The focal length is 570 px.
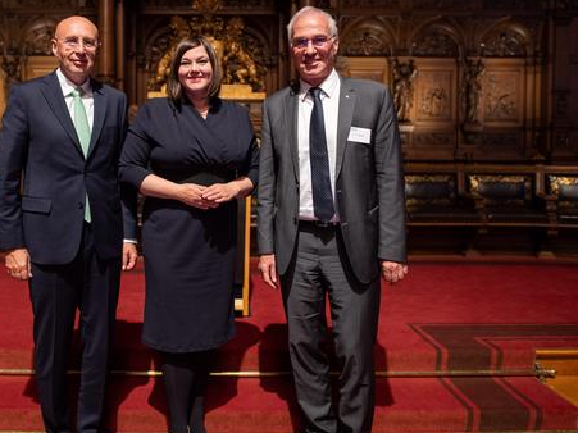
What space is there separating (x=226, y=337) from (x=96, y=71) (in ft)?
18.9

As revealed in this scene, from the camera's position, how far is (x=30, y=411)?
2.72m

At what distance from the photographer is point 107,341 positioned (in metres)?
2.38

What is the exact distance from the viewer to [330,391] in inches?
99.8

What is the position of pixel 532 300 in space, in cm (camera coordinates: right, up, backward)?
(183, -63, -477)

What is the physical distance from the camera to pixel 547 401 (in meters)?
3.14

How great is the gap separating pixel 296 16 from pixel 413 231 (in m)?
4.64

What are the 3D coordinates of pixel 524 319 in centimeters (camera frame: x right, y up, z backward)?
(155, -68, -417)

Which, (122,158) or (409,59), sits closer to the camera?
(122,158)

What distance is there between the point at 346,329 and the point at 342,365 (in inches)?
6.6

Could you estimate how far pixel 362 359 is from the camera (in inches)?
95.6

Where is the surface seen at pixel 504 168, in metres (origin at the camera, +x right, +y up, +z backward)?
(2.51, 0.59, -7.21)

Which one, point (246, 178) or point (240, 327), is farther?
point (240, 327)

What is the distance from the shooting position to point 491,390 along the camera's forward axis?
3226 millimetres

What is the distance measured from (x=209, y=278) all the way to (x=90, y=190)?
611mm

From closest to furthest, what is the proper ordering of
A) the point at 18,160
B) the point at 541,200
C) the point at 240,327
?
1. the point at 18,160
2. the point at 240,327
3. the point at 541,200

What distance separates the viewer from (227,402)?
292 centimetres

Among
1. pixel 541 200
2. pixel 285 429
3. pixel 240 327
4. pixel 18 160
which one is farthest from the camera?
pixel 541 200

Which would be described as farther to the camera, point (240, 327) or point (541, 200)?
point (541, 200)

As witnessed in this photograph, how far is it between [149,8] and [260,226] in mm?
6935

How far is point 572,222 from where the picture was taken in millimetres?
6680

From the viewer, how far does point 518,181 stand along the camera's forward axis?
7.32m

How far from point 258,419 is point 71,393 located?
95cm
